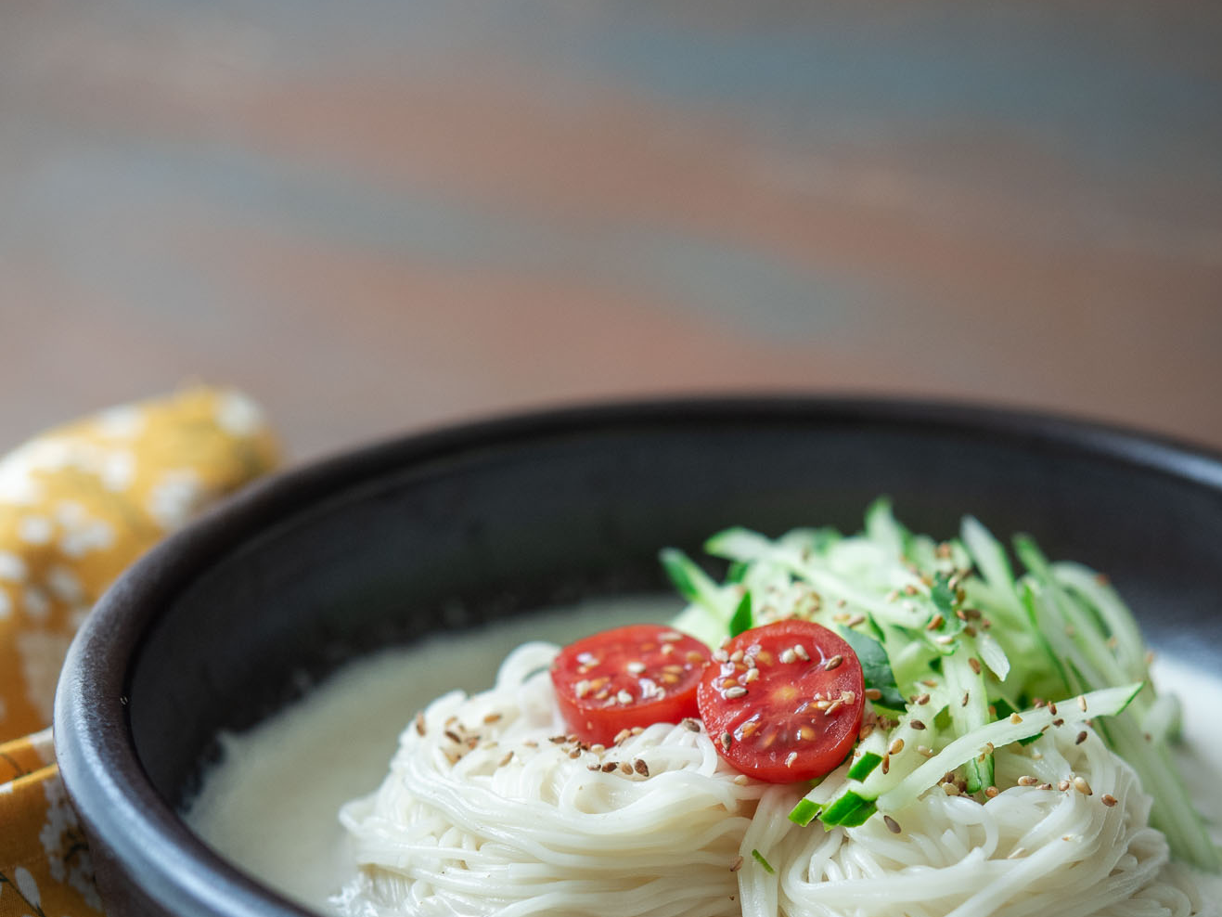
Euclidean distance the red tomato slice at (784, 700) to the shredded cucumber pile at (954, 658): 1 inch
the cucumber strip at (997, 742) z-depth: 14 inches
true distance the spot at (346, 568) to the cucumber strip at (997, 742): 5 inches
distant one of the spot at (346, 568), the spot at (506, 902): the spot at (346, 568)
